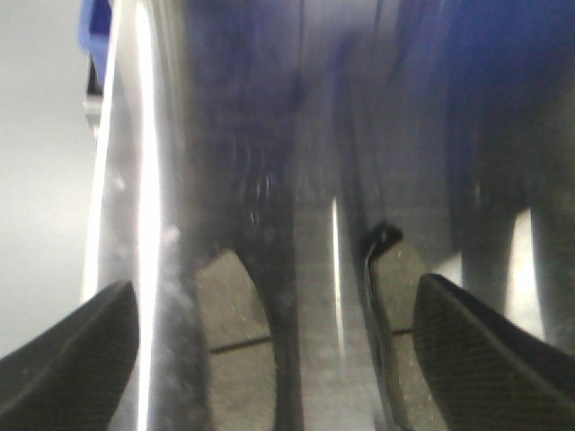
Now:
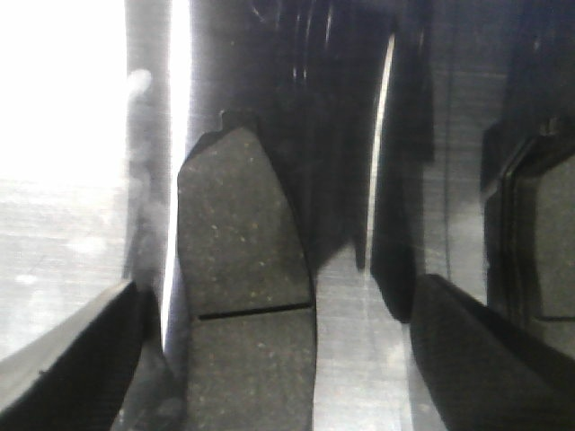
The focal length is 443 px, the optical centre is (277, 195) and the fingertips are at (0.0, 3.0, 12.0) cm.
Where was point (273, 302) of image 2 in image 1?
[251, 339]
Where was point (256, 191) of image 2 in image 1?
[238, 282]
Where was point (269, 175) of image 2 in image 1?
[244, 274]
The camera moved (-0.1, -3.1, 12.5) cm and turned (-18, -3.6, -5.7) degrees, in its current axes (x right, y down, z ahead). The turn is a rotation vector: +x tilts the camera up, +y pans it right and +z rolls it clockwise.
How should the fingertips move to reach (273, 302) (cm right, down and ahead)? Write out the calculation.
In image 1: (251, 339)
Lens distortion: small
Corrected for the turn = (251, 339) rotated by (18, 3.6, 5.7) degrees = (273, 193)
Parallax in y = 193 - 302 = -109 px
Pixels from centre = 193 - 195 = -2 px
Depth = (focal length · move down - pixels from centre · move ahead) / parallax = (443 · (-3.1) - (-2) · 12.5) / (-109) = (-1373.3 - (-25)) / (-109) = -1348.3 / (-109) = 12.4 cm
Right of the camera = (x - centre x) · depth / focal length = (273 - 277) · 12.4 / 443 = -0.1 cm
Down from the camera = (y - centre y) · depth / focal length = (302 - 195) · 12.4 / 443 = 3.0 cm
Offset = (right, down, depth) - fingertips = (-0.1, 3.0, 12.4) - (0.0, 3.0, 12.0) = (-0.1, 0.0, 0.4) cm
Would the fingertips close on that exact spot? yes
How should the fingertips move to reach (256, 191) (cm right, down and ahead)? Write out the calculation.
In image 1: (238, 282)
Lens distortion: small
Corrected for the turn = (238, 282) rotated by (18, 3.6, 5.7) degrees = (265, 139)
Parallax in y = 139 - 191 = -52 px
Pixels from centre = 139 - 195 = -56 px
Depth = (focal length · move down - pixels from centre · move ahead) / parallax = (443 · (-3.1) - (-56) · 12.5) / (-52) = (-1373.3 - (-700)) / (-52) = -673.3 / (-52) = 12.9 cm
Right of the camera = (x - centre x) · depth / focal length = (256 - 277) · 12.9 / 443 = -0.6 cm
Down from the camera = (y - centre y) · depth / focal length = (191 - 195) · 12.9 / 443 = -0.1 cm
Offset = (right, down, depth) - fingertips = (-0.6, -0.1, 12.9) - (0.0, 3.0, 12.0) = (-0.6, -3.1, 0.9) cm
Would the fingertips close on that exact spot? no
